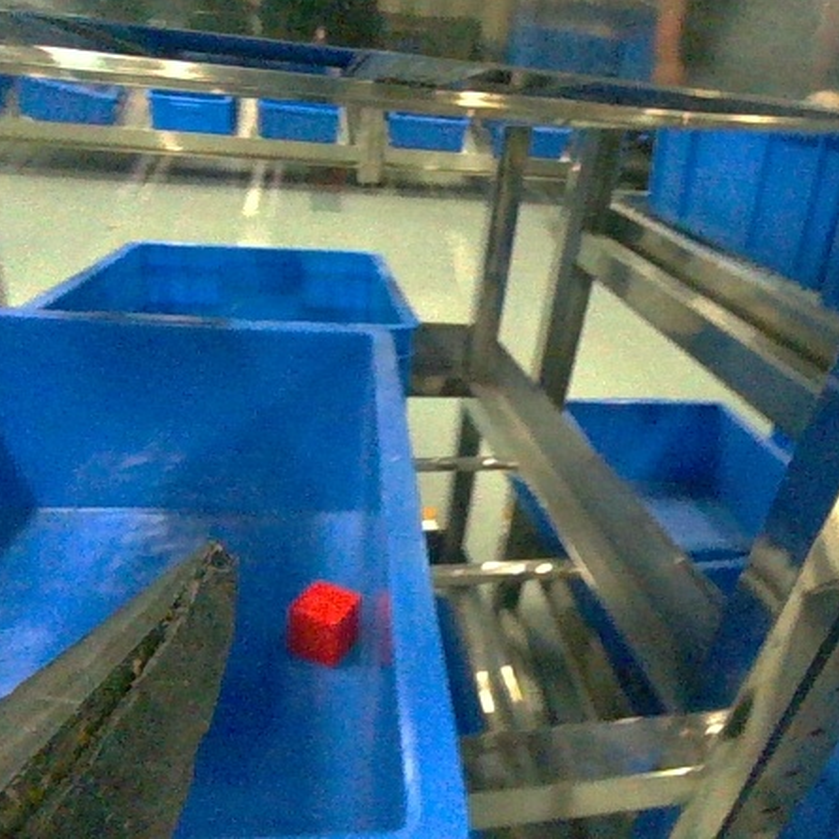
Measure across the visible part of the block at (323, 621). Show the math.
Physical size ≈ 5.2 cm
Edge pixels: (321, 664), (326, 581)
Size in the image = √((326 − 321)² + (664 − 581)²) = 83 px
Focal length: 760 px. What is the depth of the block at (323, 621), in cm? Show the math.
Distance from the camera = focal length × physical size ÷ size in the image = 760 × 5.2 ÷ 83 = 47.6 cm
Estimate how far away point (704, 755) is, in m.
0.458
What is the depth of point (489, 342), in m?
1.048
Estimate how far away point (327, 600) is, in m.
0.492
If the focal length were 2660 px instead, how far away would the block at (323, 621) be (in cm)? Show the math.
Distance from the camera = focal length × physical size ÷ size in the image = 2660 × 5.2 ÷ 83 = 166.7 cm
